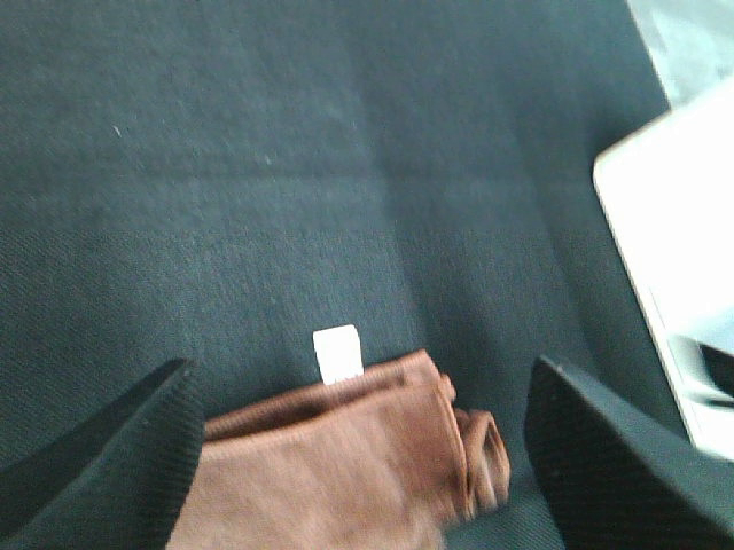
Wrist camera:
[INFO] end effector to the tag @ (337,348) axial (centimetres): 17.8
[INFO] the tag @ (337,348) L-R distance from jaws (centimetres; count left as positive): 1.3
